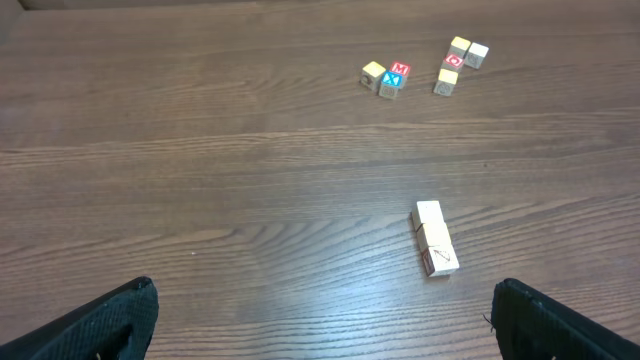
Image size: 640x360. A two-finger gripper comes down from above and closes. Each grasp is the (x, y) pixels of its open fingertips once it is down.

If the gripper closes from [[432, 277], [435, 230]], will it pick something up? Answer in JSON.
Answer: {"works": false, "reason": "finger_hits_object"}

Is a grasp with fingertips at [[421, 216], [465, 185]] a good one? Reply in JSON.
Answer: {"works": false, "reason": "finger_hits_object"}

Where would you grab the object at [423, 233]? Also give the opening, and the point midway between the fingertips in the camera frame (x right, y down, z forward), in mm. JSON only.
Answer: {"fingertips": [[401, 245], [451, 214]], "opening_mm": 87, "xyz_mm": [140, 65, 431]}

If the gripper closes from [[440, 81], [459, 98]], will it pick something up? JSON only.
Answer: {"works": false, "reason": "finger_hits_object"}

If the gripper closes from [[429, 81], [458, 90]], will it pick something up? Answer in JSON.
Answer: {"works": true}

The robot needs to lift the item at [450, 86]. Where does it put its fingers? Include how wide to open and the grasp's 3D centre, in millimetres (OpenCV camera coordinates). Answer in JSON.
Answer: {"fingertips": [[429, 82], [457, 91]], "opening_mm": 50, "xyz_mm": [214, -164, 568]}

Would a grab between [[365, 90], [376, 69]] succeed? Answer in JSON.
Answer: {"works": true}

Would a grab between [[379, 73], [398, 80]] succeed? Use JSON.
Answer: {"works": false, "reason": "too_narrow"}

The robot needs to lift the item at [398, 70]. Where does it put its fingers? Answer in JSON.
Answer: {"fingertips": [[358, 76], [408, 86]]}

